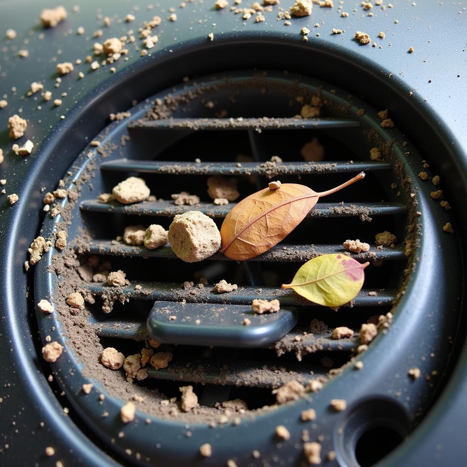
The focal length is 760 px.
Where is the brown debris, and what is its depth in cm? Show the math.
Location: (194, 236)
Endpoints: (173, 221), (215, 251)
Span in pixels = √((215 - 173)² + (251 - 221)²) = 52 px
Real span ≈ 1.3 cm
Depth = focal length · real span / span in pixels = 760 · 1.3 / 52 = 19.0 cm
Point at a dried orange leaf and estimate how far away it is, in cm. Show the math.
Location: (268, 218)
Endpoints: (219, 250), (362, 172)
Span in pixels = √((362 - 219)² + (250 - 172)²) = 163 px
Real span ≈ 4.0 cm
Depth = focal length · real span / span in pixels = 760 · 4.0 / 163 = 18.7 cm
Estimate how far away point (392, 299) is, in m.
0.176
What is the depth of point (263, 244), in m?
0.184
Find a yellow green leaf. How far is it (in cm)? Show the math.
Location: (329, 279)
Endpoints: (282, 287), (364, 274)
Span in pixels = √((364 - 282)² + (287 - 274)²) = 83 px
Real span ≈ 2.0 cm
Depth = focal length · real span / span in pixels = 760 · 2.0 / 83 = 18.3 cm
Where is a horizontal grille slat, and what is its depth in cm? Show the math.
Location: (222, 211)
Endpoints: (80, 206), (404, 211)
Span in pixels = √((404 - 80)² + (211 - 206)²) = 324 px
Real span ≈ 8.3 cm
Depth = focal length · real span / span in pixels = 760 · 8.3 / 324 = 19.5 cm
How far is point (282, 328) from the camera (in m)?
0.175
